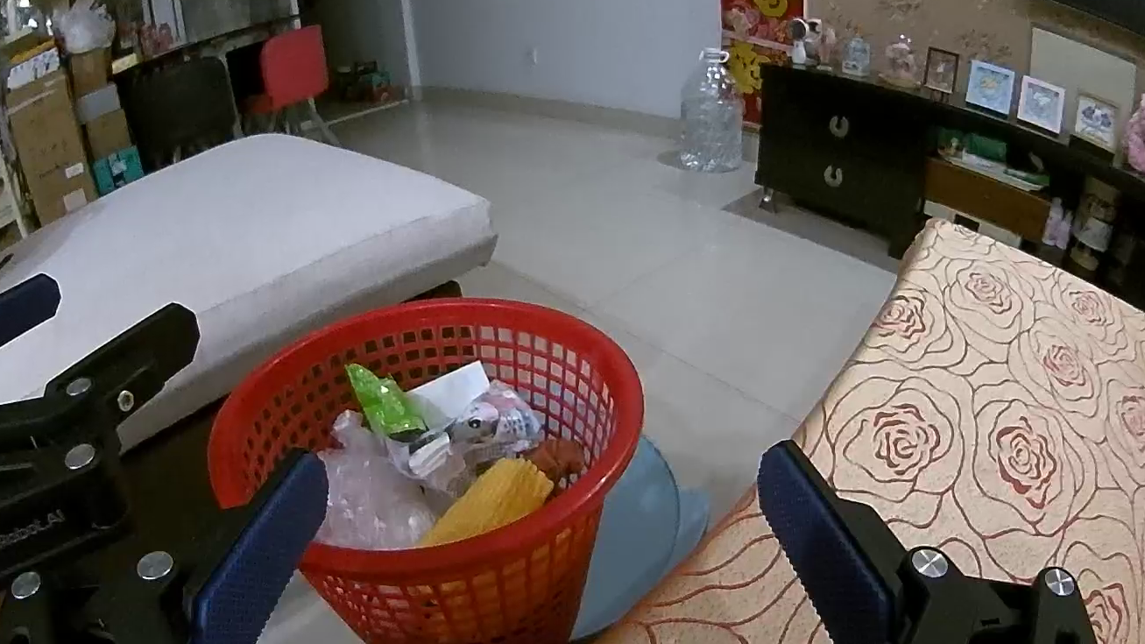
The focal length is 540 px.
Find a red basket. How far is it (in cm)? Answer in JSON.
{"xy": [477, 615], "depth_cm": 20.1}
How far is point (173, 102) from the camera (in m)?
1.786
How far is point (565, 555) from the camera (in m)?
0.212
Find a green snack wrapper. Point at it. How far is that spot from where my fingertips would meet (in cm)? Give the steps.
Where the fingertips would meet: pixel (547, 454), depth ≈ 12.9 cm
Green snack wrapper: pixel (389, 414), depth ≈ 28.9 cm
Forward = object depth - fingertip depth = 28.9 - 12.9 = 16.0 cm
Right of the fingertips ≈ -8.7 cm
Down from the fingertips ≈ 2.4 cm
Distance = √(forward² + right² + down²) = √(16.0² + (-8.7)² + 2.4²) = 18.4 cm
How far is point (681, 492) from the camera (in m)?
0.406
